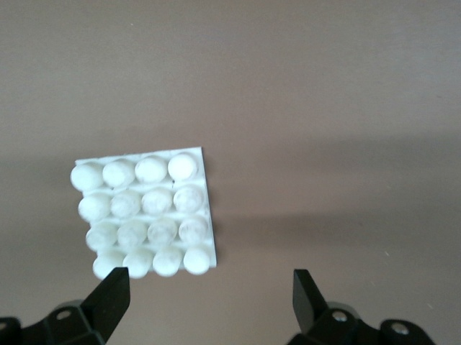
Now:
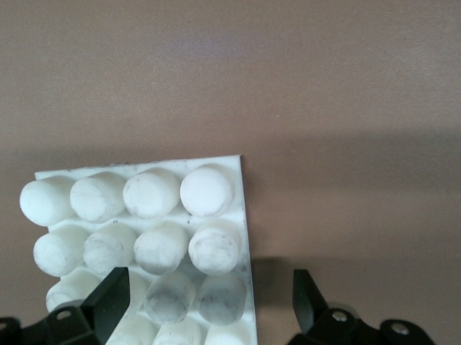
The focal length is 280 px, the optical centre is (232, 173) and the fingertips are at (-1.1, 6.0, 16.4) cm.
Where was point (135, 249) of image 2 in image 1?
[142, 202]
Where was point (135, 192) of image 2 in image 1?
[142, 168]
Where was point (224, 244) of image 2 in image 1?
[193, 196]
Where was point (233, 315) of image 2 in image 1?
[199, 236]
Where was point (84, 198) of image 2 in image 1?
[112, 173]
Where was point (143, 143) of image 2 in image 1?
[144, 141]
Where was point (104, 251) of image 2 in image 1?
[124, 204]
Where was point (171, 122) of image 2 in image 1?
[160, 128]
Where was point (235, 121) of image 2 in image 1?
[197, 128]
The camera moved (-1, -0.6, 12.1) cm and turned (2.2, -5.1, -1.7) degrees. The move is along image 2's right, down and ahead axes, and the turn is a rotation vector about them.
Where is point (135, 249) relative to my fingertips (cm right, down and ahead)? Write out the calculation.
In image 1: (142, 202)
Lens distortion: small
With the camera's turn undone = (142, 202) rotated by (-2.2, 5.1, 1.7) degrees = (168, 210)
Shift in y = 210 − 249 = -39 px
Pixels from centre = 210 − 173 = 37 px
Depth = (focal length × move down − pixels from centre × move ahead) ÷ shift = (280 × (-0.6) − 37 × 12.1) ÷ (-39) = (-168 − 447.7) ÷ (-39) = -615.7 ÷ (-39) = 15.8 cm
Right of the camera = (x − centre x) × depth ÷ focal length = (135 − 232) × 15.8 ÷ 280 = -5.5 cm
Down from the camera = (y − centre y) × depth ÷ focal length = (249 − 173) × 15.8 ÷ 280 = 4.3 cm
From the fingertips = (right, down, depth) − fingertips = (-5.5, 4.3, 15.8) − (-1.1, 6.0, 16.4) = (-4.4, -1.7, -0.6) cm
Between the fingers? maybe
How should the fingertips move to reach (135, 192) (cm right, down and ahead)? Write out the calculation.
In image 1: (142, 168)
Lens distortion: small
With the camera's turn undone = (142, 168) rotated by (-2.2, 5.1, 1.7) degrees = (169, 177)
Shift in x = 169 − 135 = 34 px
Pixels from centre = 169 − 232 = -63 px
Depth = (focal length × move right − pixels from centre × move ahead) ÷ shift = (280 × (-1) − (-63) × 12.1) ÷ 34 = (-280 − (-762.3)) ÷ 34 = 482.3 ÷ 34 = 14.2 cm
Right of the camera = (x − centre x) × depth ÷ focal length = (135 − 232) × 14.2 ÷ 280 = -4.9 cm
Down from the camera = (y − centre y) × depth ÷ focal length = (192 − 173) × 14.2 ÷ 280 = 1.0 cm
From the fingertips = (right, down, depth) − fingertips = (-4.9, 1.0, 14.2) − (-1.1, 6.0, 16.4) = (-3.8, -5.0, -2.2) cm
Between the fingers? no
